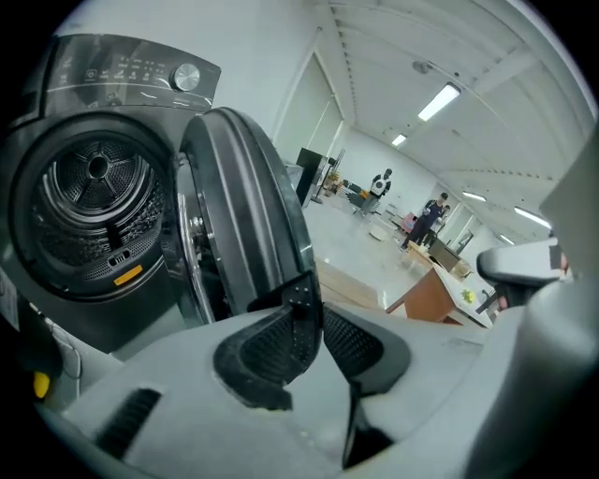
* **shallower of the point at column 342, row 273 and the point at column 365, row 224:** point at column 342, row 273
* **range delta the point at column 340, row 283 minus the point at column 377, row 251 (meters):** -1.3
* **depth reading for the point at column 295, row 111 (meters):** 1.9
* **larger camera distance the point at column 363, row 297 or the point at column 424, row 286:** point at column 363, row 297
